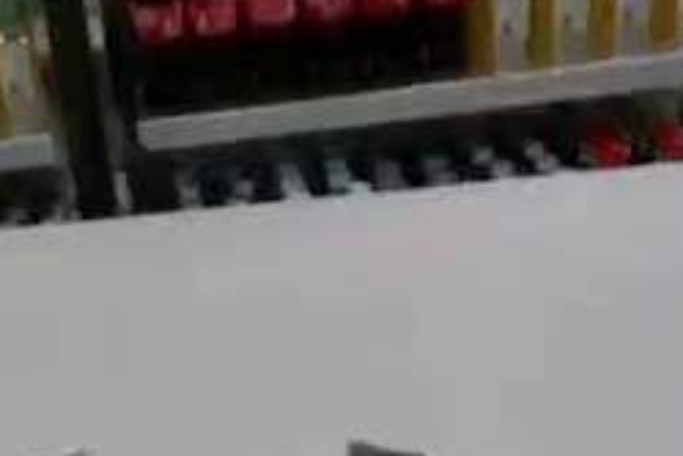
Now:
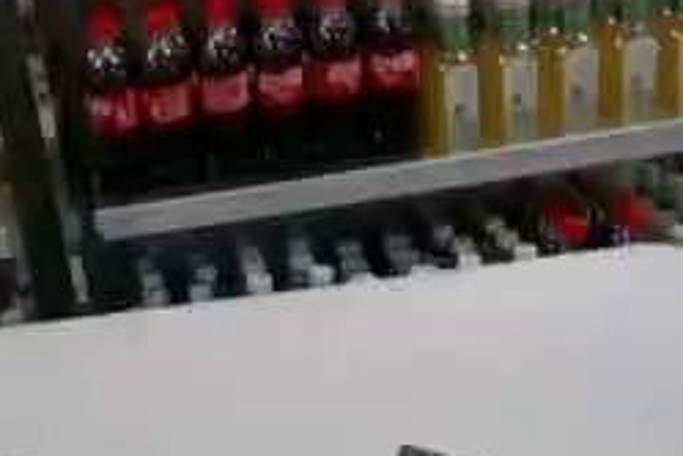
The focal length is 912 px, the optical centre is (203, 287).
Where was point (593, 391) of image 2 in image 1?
[641, 300]
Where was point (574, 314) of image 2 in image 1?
[623, 229]
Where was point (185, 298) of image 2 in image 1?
[222, 209]
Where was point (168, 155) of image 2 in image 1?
[212, 67]
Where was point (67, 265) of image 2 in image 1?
[110, 176]
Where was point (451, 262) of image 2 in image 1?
[489, 185]
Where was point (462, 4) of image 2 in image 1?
out of view
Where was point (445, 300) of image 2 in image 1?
[495, 212]
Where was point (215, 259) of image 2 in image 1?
[254, 173]
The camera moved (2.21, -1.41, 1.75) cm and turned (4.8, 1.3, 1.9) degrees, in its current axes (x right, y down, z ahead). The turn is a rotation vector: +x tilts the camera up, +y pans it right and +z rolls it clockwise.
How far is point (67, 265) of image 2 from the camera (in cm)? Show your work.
Match in image 1: (110, 176)
Lens distortion: small
Without the rotation = (110, 176) rotated by (-4.8, -1.3, -1.9) degrees = (87, 256)
Parallax in x = 87 - 67 = 20 px
Pixels from centre = 87 - 203 = -116 px
Depth = (focal length * move right - pixels from centre * move ahead) / parallax = (912 * 2.21 - (-116) * 1.75) / 20 = (2015.52 - (-203)) / 20 = 2218.52 / 20 = 110.9 cm
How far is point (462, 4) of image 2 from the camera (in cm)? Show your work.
Match in image 1: out of view, so can't triangulate
Estimated depth ≈ 110.7 cm
